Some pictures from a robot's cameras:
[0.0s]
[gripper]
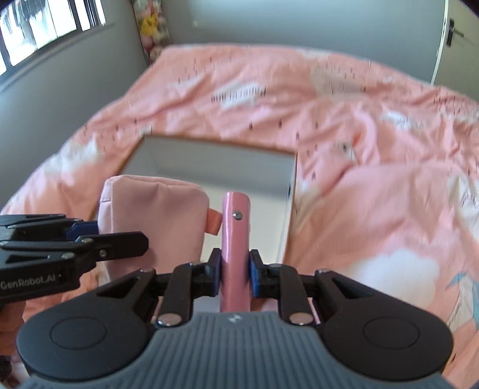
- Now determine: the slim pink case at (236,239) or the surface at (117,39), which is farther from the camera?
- the surface at (117,39)
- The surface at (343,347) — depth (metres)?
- approximately 0.041 meters
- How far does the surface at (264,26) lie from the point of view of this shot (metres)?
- approximately 1.419 meters
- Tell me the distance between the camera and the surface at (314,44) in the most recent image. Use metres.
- approximately 1.414 meters
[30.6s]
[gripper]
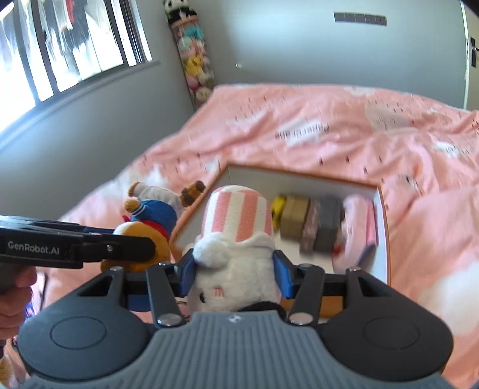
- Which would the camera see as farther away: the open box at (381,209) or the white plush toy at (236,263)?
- the open box
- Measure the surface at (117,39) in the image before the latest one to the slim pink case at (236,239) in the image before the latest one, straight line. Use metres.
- approximately 2.086 meters
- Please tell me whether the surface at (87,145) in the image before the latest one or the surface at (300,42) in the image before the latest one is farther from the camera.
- the surface at (300,42) in the image before the latest one
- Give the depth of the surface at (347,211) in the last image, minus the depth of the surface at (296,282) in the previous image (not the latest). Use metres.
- 0.268 meters
